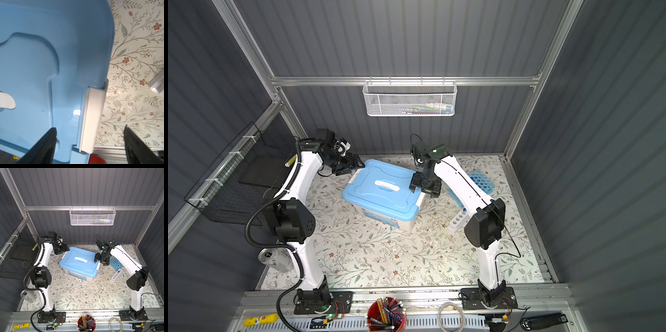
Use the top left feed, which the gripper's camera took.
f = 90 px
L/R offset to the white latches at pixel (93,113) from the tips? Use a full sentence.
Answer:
Measured sideways from the fingers, the position of the white latches at pixel (93,113) is 5 mm right.
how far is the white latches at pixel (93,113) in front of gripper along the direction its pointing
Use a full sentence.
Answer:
The gripper's remaining advance to be level with the white latches at pixel (93,113) is 10 mm.
